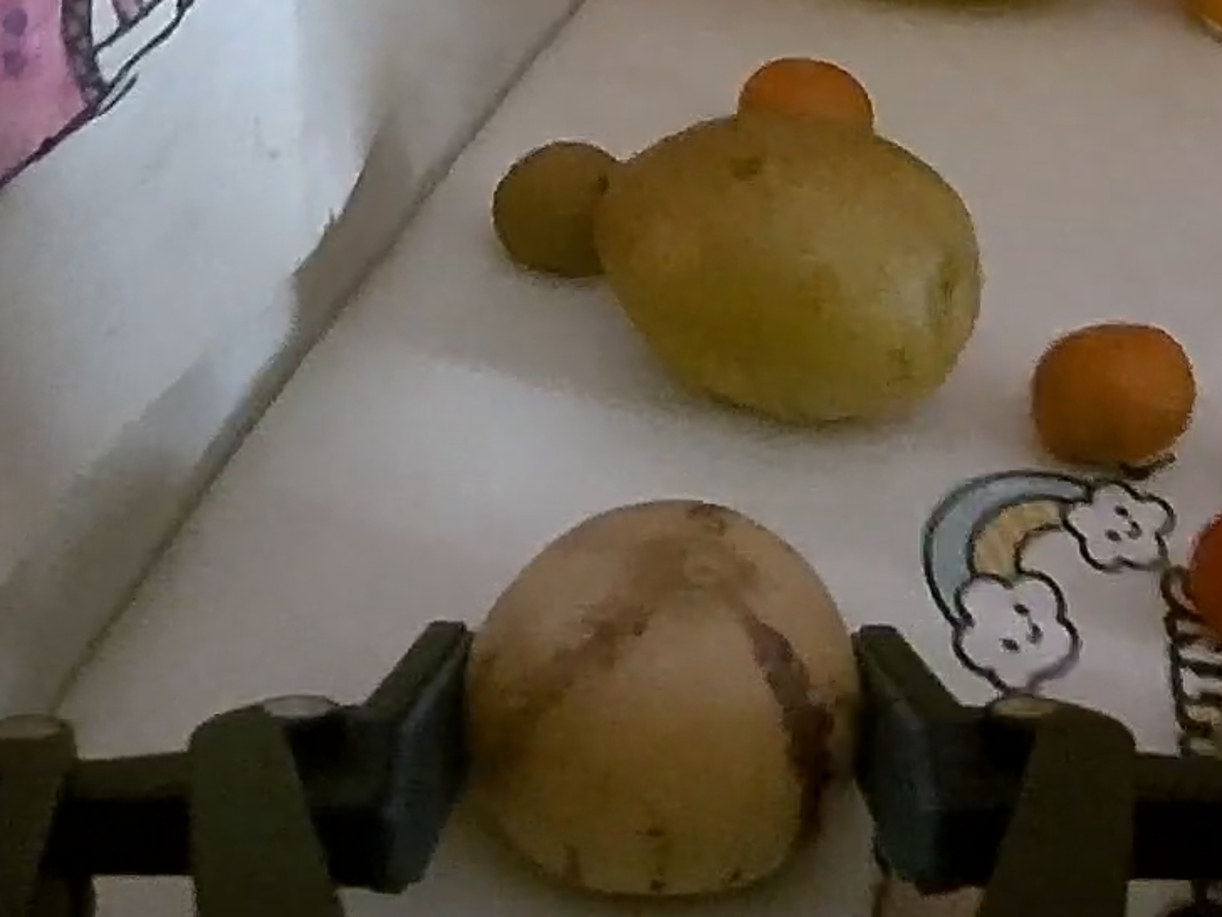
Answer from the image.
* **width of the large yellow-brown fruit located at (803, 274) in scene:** 64 mm.
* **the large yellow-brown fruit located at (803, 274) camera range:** 195 mm.
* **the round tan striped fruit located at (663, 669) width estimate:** 43 mm.
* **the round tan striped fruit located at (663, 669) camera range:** 128 mm.
